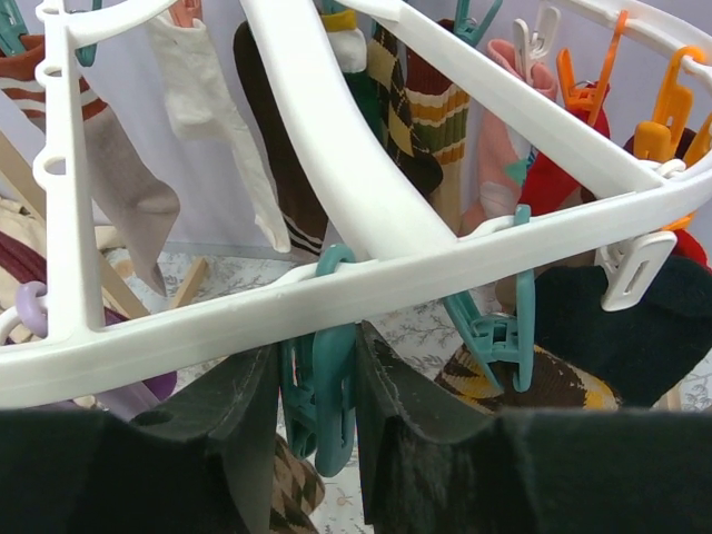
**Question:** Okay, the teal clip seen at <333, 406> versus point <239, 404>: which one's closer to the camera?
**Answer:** point <239, 404>

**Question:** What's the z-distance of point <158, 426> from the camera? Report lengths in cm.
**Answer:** 6.8cm

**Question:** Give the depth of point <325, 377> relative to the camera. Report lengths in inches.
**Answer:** 4.8in

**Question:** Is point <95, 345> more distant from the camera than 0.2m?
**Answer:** no

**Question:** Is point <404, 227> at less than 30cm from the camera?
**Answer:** yes

